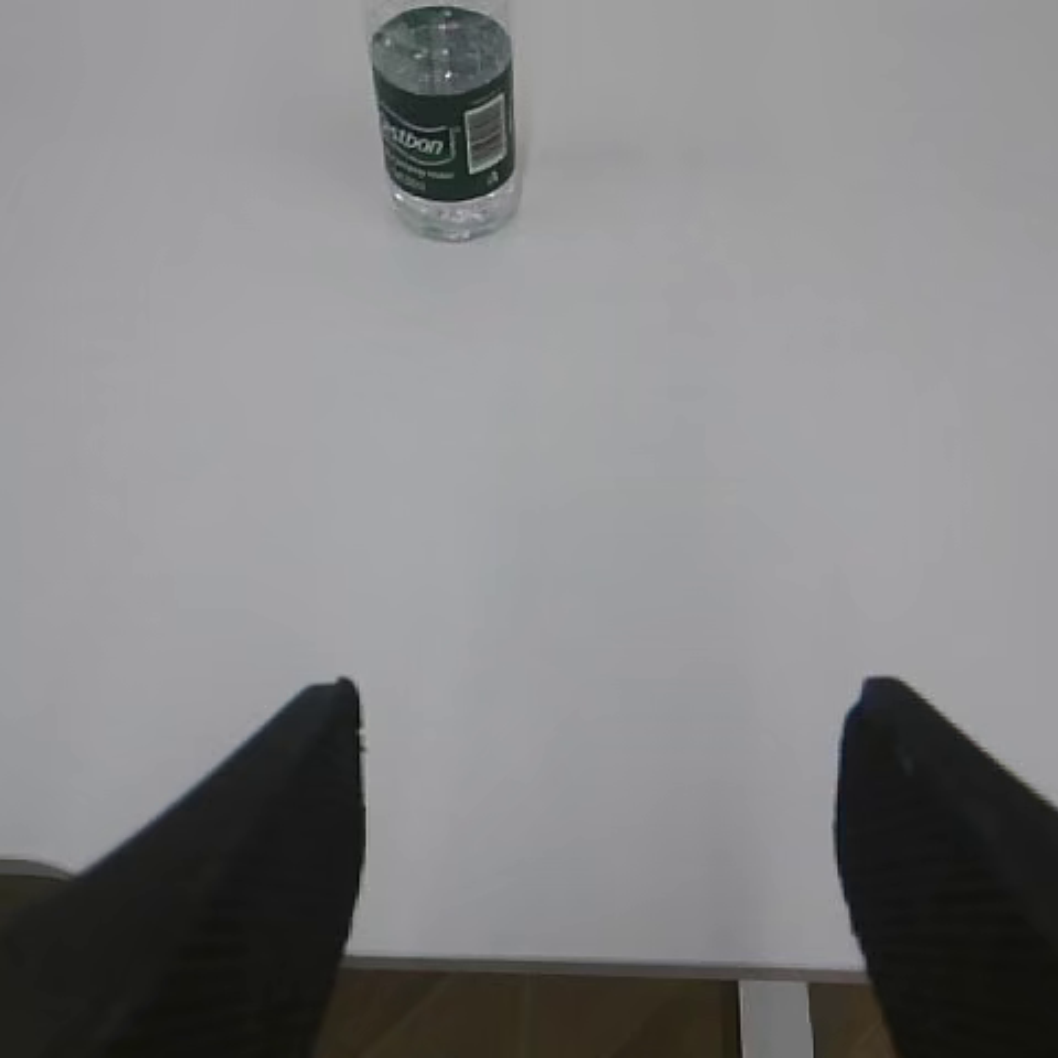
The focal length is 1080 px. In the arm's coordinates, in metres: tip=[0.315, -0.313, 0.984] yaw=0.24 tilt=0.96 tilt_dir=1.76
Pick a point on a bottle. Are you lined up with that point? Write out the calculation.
Bottle: at (439, 60)
Going straight down, the gripper lands at: (527, 975)
Gap right in the image ≈ -0.041 m
Gap up in the image ≈ 0.319 m
Image right, in the arm's axes = (cos(yaw), sin(yaw)) = (cos(0.24), sin(0.24)) = (0.971, 0.238)
Image up, in the arm's axes = (-sin(yaw), cos(yaw)) = (-0.238, 0.971)
Move = gap right × image right + gap up × image up = -0.041 × (0.971, 0.238) + 0.319 × (-0.238, 0.971) = (-0.116, 0.300) m
New position = tip + move = (0.315, -0.313) + (-0.116, 0.300) = (0.199, -0.013) m
Length of the move = √((-0.116)² + 0.300²) = 0.322 m
Lined up (within 0.02 m)? 0.322 ≥ 0.02, so no
